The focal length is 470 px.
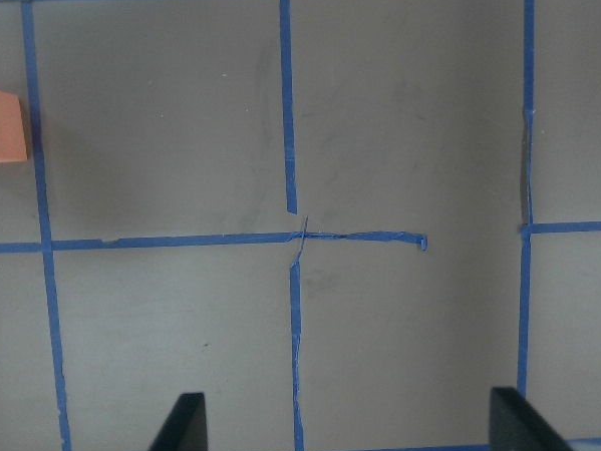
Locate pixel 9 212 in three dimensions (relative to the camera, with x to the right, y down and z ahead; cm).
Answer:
(-28.5, -1.2, 46.0)

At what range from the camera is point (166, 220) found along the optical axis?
46.2 centimetres

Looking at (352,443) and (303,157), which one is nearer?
(303,157)

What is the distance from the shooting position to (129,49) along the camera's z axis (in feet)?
1.461

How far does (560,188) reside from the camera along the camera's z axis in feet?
1.522

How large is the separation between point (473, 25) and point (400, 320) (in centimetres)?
29.8

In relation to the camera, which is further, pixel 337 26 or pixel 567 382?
pixel 567 382

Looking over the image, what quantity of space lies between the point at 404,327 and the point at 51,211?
371 mm

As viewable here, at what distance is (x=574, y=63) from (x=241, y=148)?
33.5cm

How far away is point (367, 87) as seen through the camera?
45.1cm

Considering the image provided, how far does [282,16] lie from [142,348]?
355 mm

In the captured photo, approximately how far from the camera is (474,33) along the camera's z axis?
447 mm

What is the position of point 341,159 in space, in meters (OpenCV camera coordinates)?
(0.040, -0.064, 0.458)

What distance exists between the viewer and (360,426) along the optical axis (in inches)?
19.19

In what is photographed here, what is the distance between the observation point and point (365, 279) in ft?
1.546

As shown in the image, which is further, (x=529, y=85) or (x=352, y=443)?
(x=352, y=443)

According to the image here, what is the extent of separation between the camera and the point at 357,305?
474 millimetres

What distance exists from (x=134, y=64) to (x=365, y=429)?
17.10 inches

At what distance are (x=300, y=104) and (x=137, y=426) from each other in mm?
369

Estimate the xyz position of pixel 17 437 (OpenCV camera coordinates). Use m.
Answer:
(-0.294, 0.221, 0.483)

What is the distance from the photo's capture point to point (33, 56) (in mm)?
445
